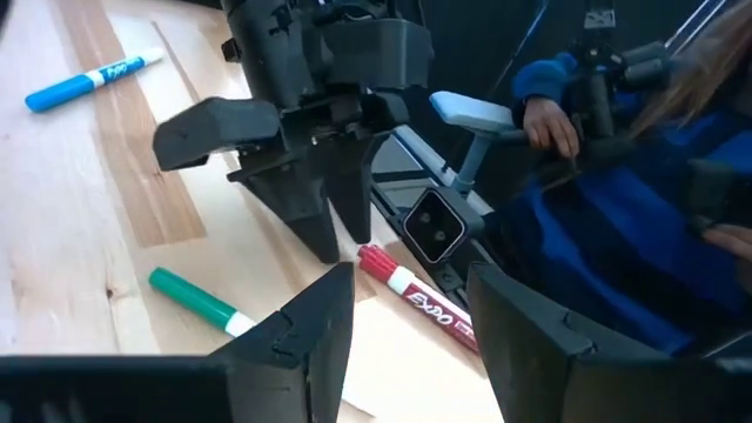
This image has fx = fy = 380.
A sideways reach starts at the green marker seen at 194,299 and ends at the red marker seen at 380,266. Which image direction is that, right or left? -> right
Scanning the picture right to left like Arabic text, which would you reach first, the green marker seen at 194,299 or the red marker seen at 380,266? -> the red marker
